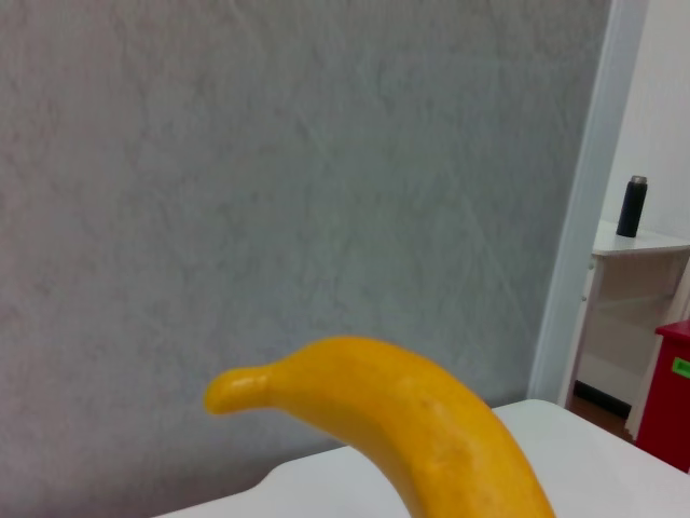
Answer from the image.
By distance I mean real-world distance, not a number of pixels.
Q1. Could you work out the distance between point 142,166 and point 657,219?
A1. 2043 mm

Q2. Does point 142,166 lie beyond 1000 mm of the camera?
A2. no

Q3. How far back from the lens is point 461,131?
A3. 649 mm

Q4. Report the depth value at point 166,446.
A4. 566 mm

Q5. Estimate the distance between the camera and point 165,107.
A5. 479 mm

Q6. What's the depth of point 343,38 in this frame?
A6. 542 mm

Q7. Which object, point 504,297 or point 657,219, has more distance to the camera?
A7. point 657,219

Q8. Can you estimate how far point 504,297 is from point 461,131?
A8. 218 mm

